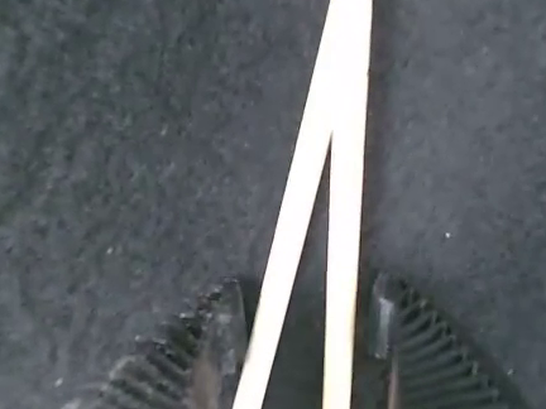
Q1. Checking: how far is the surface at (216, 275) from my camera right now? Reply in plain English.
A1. Roughly 12.5 centimetres from the viewpoint.

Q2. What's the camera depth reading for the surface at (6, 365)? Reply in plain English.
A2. Somewhere near 12.9 centimetres.

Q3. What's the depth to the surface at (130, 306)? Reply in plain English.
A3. Looks like 12.6 centimetres.

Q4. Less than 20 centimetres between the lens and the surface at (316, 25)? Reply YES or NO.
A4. YES.

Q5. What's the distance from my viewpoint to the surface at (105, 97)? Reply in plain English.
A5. Maybe 11.6 centimetres.

